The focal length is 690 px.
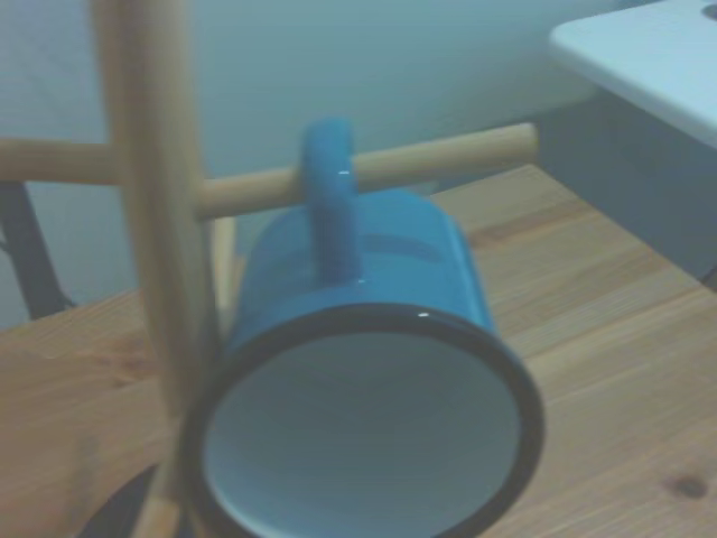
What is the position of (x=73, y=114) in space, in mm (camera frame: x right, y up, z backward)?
(-281, 157, -689)

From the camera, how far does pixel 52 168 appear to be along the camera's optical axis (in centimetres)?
16.2

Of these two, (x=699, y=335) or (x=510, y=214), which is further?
(x=510, y=214)

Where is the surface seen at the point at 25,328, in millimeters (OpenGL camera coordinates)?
(-211, -36, -443)

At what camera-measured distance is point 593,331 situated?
0.426 m

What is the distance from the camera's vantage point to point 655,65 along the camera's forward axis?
0.703m

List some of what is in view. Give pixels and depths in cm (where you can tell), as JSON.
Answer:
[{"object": "peg", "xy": [436, 164], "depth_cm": 16.4}, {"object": "mug", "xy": [371, 336]}]

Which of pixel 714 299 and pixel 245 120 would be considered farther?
pixel 245 120

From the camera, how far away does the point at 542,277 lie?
46.8cm

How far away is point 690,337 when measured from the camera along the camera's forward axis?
0.419 metres

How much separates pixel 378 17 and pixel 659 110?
31.6 cm

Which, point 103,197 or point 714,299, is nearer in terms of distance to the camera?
point 714,299

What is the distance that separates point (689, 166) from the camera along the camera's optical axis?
46.71 inches

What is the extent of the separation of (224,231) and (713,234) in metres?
1.303

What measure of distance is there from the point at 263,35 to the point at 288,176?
0.614 metres

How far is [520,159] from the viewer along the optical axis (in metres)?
0.166

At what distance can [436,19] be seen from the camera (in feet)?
2.655

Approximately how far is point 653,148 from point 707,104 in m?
0.516
